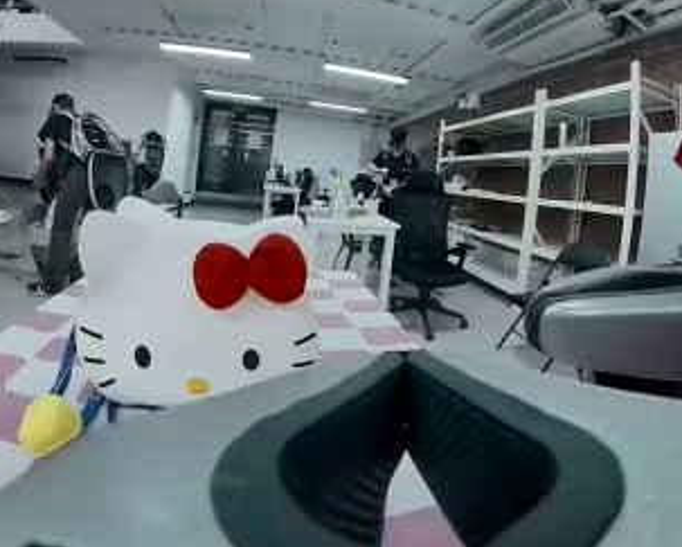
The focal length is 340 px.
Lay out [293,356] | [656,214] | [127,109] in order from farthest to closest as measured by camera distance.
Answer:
1. [127,109]
2. [656,214]
3. [293,356]

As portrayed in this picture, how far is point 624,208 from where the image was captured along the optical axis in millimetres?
1718

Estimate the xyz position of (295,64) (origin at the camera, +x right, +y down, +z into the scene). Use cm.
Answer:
(-79.9, -318.6, 463.8)

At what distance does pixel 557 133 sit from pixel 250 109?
14.817ft

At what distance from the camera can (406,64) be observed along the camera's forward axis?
4432 mm

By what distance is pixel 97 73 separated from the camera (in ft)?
14.56

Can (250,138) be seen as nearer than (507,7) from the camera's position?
No

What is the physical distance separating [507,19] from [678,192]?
2337mm

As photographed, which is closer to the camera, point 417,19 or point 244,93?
point 417,19

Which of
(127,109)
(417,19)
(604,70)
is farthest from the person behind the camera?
(127,109)

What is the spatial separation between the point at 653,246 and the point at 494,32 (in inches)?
103.88

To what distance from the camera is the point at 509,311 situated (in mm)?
2943

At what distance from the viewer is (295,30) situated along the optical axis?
12.307 ft

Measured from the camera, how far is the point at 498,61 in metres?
3.66

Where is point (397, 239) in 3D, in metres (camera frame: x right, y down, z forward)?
(0.438, -0.257, 2.648)

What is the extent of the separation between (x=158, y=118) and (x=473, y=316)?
5.35 metres

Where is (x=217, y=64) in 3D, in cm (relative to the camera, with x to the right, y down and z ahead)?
(-207.5, -316.0, 462.3)

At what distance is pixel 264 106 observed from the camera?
503.7 cm

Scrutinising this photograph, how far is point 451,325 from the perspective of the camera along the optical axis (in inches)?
104.97

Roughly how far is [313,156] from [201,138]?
1.88m

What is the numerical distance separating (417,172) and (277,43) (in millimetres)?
3453

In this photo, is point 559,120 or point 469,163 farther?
point 469,163

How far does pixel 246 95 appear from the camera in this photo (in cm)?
489.5
